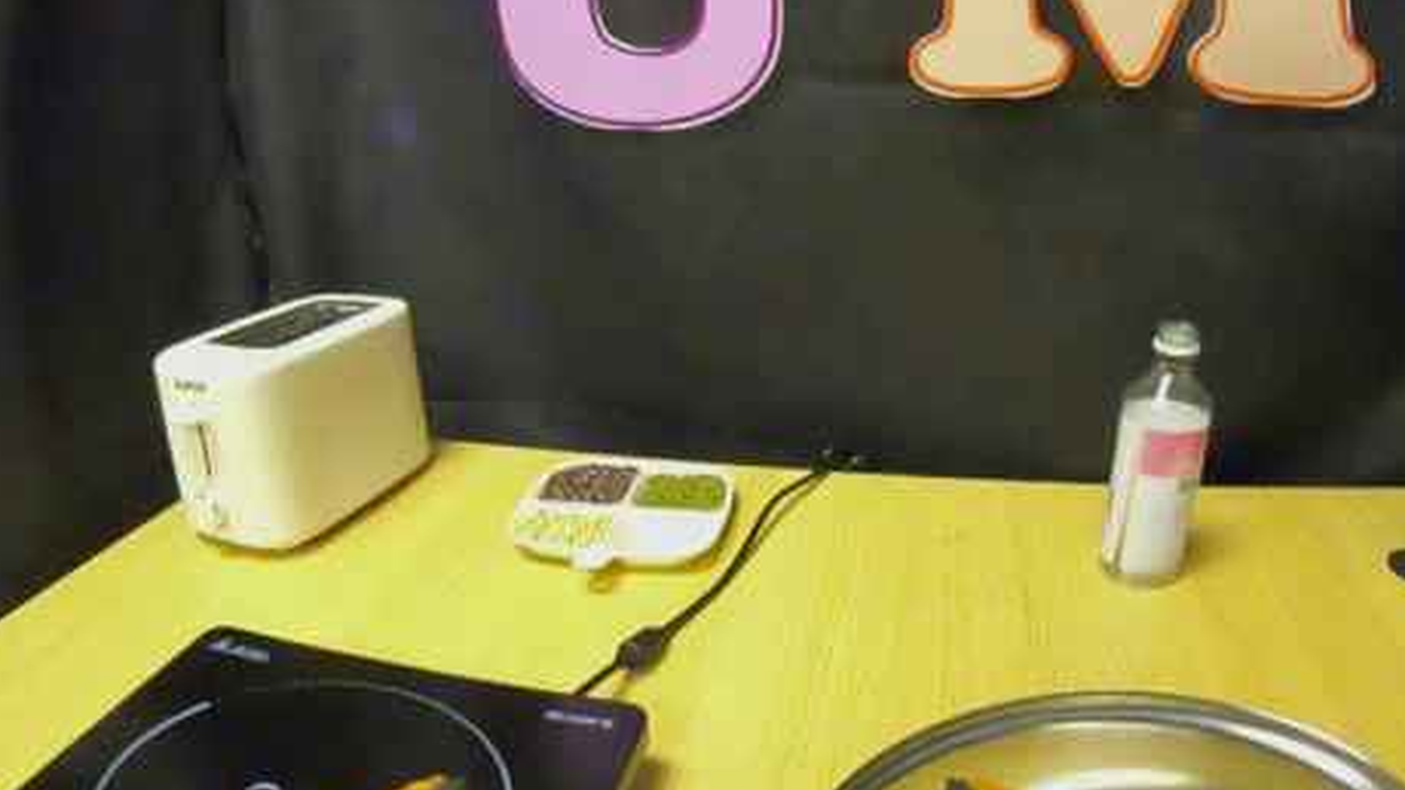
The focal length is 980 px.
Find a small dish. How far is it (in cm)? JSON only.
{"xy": [622, 506], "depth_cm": 72.5}
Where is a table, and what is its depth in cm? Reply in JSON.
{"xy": [895, 595], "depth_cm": 61.8}
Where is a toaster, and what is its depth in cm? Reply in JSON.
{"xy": [286, 414], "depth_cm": 65.9}
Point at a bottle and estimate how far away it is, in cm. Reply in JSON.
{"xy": [1161, 448], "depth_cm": 58.1}
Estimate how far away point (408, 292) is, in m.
0.92
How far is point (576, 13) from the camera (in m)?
0.76
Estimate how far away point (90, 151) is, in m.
0.73
